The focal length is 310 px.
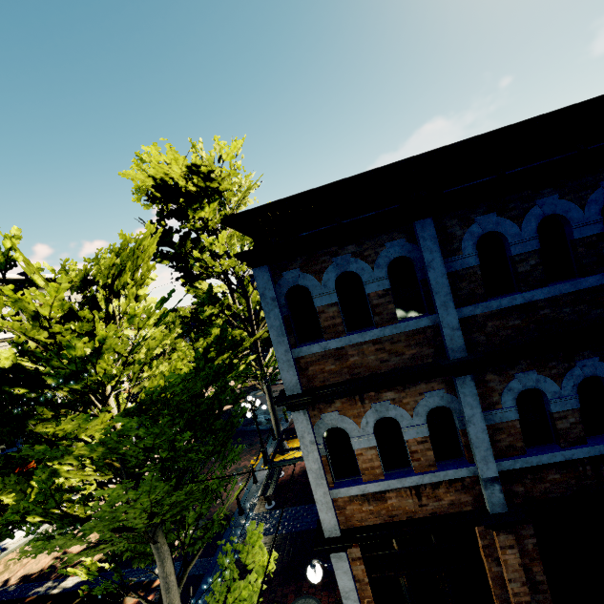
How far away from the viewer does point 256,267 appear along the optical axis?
5.70 m

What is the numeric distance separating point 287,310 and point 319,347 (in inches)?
36.4

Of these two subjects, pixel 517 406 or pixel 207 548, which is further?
pixel 207 548

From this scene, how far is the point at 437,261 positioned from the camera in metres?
5.26

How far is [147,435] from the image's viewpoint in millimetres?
4784

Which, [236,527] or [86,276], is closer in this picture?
[86,276]

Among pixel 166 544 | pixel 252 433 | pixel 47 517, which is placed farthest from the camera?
pixel 252 433

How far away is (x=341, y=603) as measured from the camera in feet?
26.1

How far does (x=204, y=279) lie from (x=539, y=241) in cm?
1287

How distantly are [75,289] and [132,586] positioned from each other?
11357 millimetres

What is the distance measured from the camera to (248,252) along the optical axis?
5.49 metres

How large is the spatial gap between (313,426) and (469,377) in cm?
297

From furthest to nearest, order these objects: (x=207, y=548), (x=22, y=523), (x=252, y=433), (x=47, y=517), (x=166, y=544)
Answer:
1. (x=252, y=433)
2. (x=207, y=548)
3. (x=166, y=544)
4. (x=47, y=517)
5. (x=22, y=523)

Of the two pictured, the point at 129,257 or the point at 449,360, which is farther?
the point at 129,257

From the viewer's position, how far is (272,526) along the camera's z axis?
446 inches

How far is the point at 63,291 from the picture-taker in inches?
168

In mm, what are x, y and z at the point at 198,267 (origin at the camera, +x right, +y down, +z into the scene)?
(-4430, -1473, 13094)

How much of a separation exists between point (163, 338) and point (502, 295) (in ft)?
23.9

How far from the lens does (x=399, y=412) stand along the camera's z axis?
5637 mm

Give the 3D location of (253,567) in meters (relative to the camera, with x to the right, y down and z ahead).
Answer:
(-0.95, 5.13, 5.90)

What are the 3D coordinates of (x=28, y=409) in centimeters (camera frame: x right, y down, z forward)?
(-493, 194, 548)

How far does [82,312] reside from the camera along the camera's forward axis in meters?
4.56

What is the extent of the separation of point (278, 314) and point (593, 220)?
548 cm
